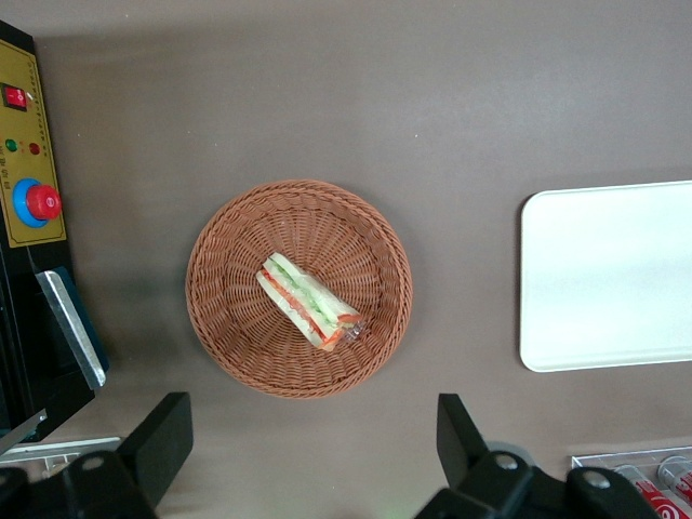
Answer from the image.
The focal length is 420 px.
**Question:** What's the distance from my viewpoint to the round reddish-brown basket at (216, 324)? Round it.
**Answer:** roughly 57 cm

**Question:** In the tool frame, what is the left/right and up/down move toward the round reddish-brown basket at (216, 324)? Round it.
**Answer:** left: 17 cm and down: 10 cm

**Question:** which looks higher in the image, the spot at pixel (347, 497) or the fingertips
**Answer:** the fingertips

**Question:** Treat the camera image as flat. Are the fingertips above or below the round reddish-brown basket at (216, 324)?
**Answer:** below

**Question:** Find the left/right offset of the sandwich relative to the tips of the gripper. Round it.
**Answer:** left: 3 cm

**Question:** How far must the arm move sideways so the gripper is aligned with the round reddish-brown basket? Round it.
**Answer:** left: 17 cm

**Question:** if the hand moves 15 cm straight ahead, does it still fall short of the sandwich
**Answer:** yep

